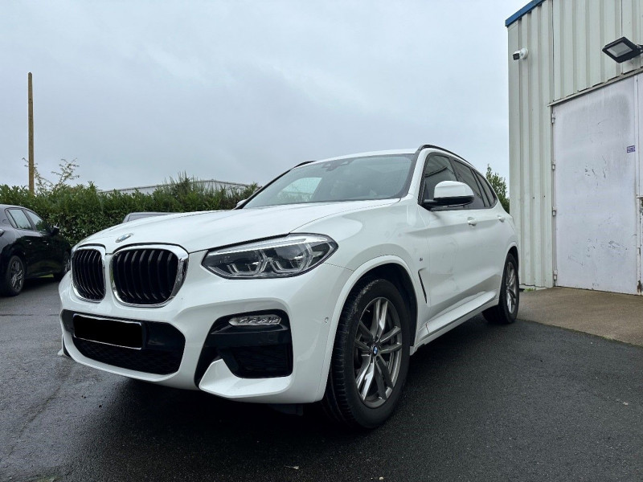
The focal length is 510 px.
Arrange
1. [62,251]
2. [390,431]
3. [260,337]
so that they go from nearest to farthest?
1. [260,337]
2. [390,431]
3. [62,251]

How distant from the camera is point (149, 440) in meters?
2.54

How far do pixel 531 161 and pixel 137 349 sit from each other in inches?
314

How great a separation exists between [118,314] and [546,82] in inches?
318

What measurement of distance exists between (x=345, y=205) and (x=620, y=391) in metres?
2.10

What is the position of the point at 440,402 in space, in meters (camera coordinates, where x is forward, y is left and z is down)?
(2.99, -0.70, 0.95)

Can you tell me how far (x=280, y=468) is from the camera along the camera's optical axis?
2.24 m

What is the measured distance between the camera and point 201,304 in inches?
85.0

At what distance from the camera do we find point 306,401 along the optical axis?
86.0 inches

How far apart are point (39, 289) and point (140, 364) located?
25.4 ft

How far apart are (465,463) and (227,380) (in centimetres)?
113

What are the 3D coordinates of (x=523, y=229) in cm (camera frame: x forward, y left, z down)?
(894, -356, -21)

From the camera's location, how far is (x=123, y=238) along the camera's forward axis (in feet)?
8.29

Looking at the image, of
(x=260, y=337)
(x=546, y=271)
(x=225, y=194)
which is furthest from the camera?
(x=225, y=194)

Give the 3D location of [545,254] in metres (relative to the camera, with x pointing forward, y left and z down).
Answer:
(8.34, -3.68, 0.22)

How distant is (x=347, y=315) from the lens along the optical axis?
2369 millimetres

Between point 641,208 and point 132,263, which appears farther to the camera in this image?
point 641,208

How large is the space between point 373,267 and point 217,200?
1308 centimetres

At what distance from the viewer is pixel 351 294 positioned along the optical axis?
2445mm

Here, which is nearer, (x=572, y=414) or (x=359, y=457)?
(x=359, y=457)

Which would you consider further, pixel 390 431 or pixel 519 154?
pixel 519 154

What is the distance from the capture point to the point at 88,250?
105 inches

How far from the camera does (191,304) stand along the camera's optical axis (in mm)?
2174
